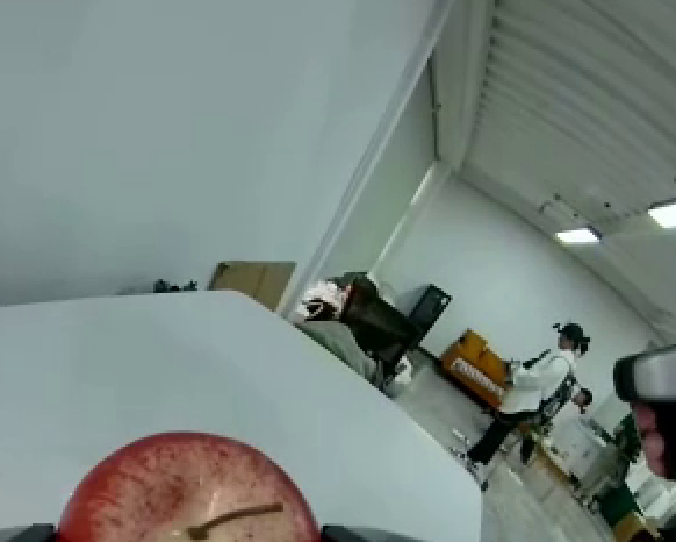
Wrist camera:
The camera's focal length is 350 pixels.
Operator: What distance separates pixel (135, 338) from the camera, in meters? Roughly is fine.
Robot: 0.4 m
Operator: Looking from the camera, how much further away is pixel (505, 315) than pixel (354, 354), in meters? Roughly is fine.
Robot: 3.9 m
Operator: What distance is pixel (145, 133) from the camera at, in meters? Roughly is fine.
Robot: 0.5 m
Operator: Pixel (384, 319) — depth, in meters? Roughly is fine.
Robot: 2.1 m
Operator: does pixel (342, 203) sit further than 0.75 m away from the lens
Robot: yes
Operator: How far do you reckon pixel (342, 203) is from pixel (384, 319), in meters? Roughly is fine.
Robot: 0.7 m
